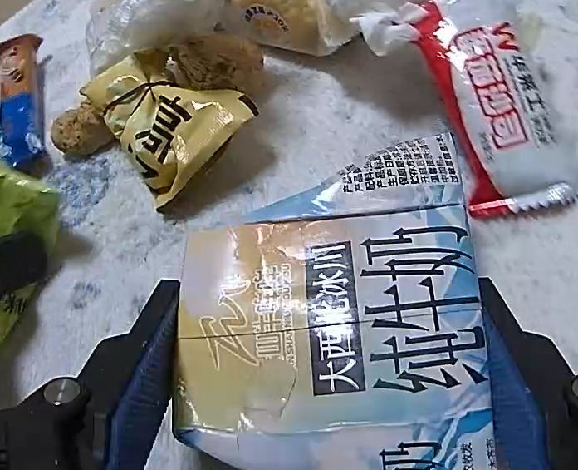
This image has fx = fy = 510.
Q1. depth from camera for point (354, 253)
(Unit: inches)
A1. ~4.2 in

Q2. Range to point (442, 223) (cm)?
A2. ~10.6 cm

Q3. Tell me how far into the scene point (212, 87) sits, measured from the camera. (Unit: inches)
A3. ~7.2 in

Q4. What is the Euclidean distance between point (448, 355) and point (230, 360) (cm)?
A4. ~4.4 cm

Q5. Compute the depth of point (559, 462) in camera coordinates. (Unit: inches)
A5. ~2.6 in

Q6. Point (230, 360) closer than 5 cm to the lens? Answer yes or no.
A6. no

